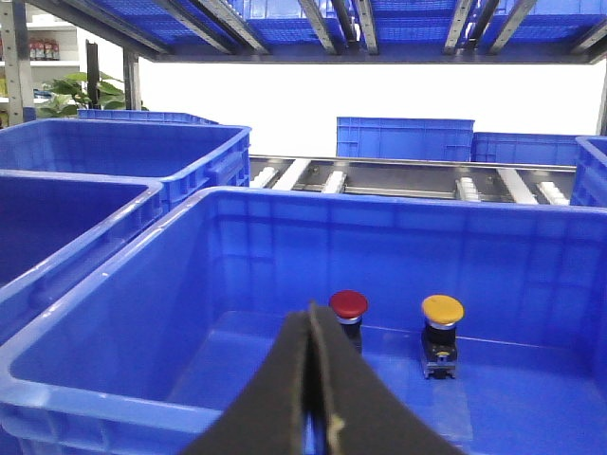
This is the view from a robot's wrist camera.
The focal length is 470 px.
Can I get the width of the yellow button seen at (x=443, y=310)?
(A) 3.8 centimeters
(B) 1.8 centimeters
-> A
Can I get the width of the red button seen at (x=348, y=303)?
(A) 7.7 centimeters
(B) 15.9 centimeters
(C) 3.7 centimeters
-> C
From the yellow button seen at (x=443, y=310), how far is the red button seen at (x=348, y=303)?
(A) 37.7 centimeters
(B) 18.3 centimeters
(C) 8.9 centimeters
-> C
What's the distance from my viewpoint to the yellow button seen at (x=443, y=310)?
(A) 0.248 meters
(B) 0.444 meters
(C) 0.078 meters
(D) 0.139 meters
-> B
